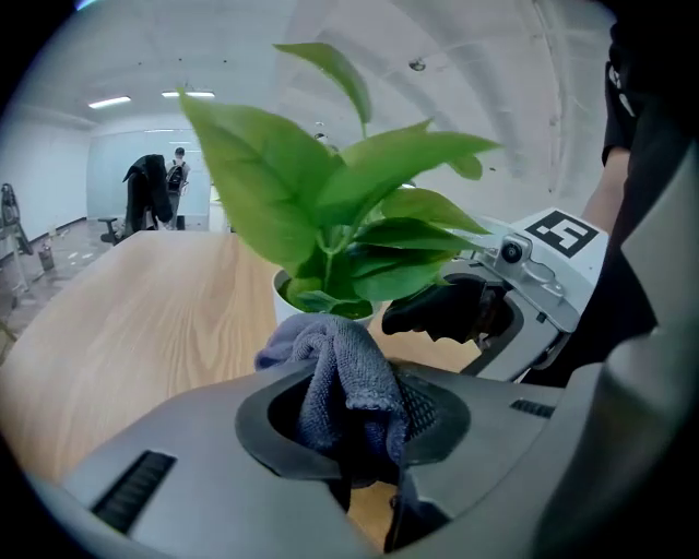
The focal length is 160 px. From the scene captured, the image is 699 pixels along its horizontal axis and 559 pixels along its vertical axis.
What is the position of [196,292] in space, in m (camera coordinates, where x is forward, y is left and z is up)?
(0.215, 0.250, -0.022)

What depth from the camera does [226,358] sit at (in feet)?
0.477

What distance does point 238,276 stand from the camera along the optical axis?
0.969 ft

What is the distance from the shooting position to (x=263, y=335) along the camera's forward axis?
7.56 inches

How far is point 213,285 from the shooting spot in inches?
9.65

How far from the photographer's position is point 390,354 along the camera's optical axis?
232 millimetres

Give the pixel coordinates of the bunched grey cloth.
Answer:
[338,377]

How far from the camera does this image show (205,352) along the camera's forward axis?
0.463 feet

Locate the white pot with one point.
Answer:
(285, 298)

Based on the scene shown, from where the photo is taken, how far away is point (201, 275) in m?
0.257

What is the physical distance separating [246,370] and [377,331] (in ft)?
0.662

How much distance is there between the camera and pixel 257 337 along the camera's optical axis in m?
0.186

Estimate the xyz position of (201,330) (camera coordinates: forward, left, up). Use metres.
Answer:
(0.162, 0.183, -0.065)
